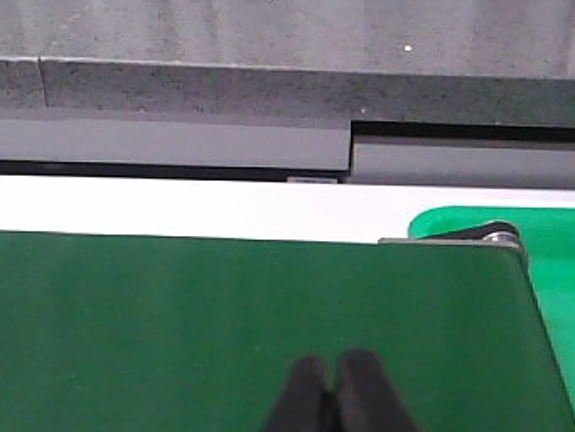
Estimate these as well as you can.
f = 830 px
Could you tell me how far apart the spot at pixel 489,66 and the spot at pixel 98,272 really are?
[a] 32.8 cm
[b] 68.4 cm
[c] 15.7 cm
a
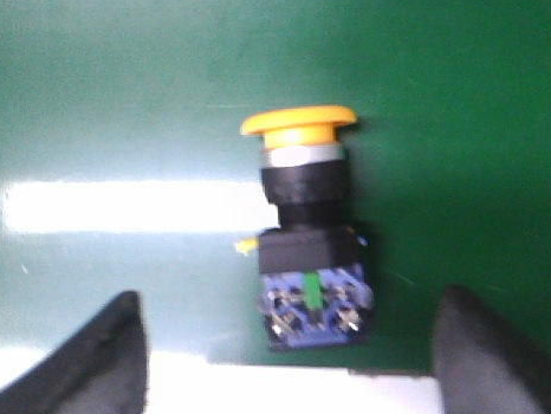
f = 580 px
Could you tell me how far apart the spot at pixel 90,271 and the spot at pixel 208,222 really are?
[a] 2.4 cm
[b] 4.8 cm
b
